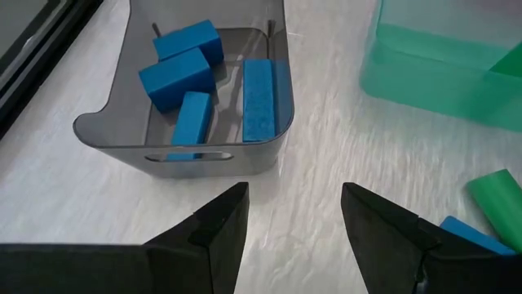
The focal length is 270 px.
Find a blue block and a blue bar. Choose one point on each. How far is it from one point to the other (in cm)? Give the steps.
Blue block: at (198, 36), depth ≈ 25.5 cm
Blue bar: at (258, 80), depth ≈ 24.9 cm
Offset across the image ≈ 7.3 cm
Depth offset = 25.5 − 24.9 = 0.6 cm
Straight-line distance = √(offset across the image² + depth offset²) = √(7.3² + 0.6²) = 7.3 cm
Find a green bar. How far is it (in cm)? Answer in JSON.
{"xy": [495, 190], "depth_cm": 20.6}
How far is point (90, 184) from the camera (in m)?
0.233
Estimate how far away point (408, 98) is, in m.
0.256
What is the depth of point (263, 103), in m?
0.239
